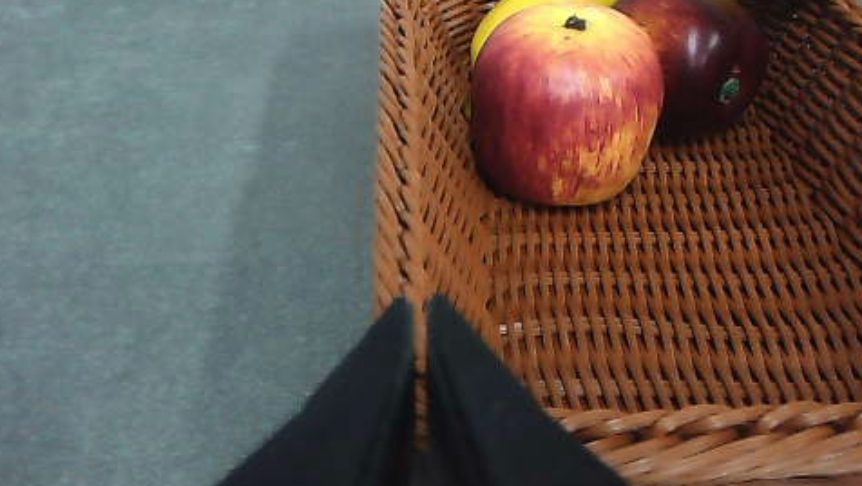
**How much is the width of the red apple at column 565, row 77?**
approx. 67 millimeters

**depth from camera for the woven brown basket**
approx. 269 millimeters

**Say how far the red apple at column 565, row 77 is from the woven brown basket at column 759, row 325.**
approx. 102 millimeters

**In this picture, how far from the camera is the red apple at column 565, row 77?**
approx. 278 millimeters

